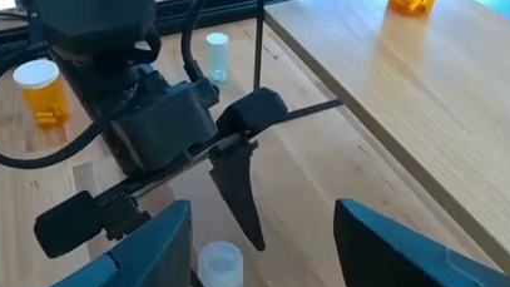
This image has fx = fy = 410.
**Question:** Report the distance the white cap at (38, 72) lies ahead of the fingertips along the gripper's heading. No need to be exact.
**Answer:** 33 centimetres

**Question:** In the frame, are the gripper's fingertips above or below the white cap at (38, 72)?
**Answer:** below

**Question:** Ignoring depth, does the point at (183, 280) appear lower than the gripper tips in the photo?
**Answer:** yes

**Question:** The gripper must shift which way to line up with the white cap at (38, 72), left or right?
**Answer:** left

